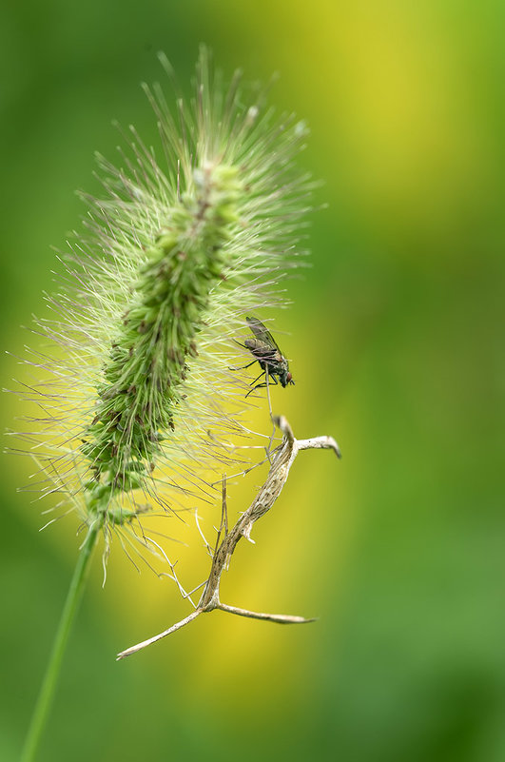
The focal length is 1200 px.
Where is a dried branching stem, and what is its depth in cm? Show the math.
Position in the image: (244, 532)
Edges: (123, 657), (315, 437)
Size in pixels = √((315 − 123)² + (657 − 437)²) = 292 px
True size ≈ 2.4 cm
Depth = focal length × true size / size in pixels = 1200 × 2.4 / 292 = 9.9 cm
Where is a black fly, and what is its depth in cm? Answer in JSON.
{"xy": [266, 356], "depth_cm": 10.5}
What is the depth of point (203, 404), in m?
0.105
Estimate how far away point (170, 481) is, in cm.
10.5
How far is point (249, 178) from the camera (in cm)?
9.3
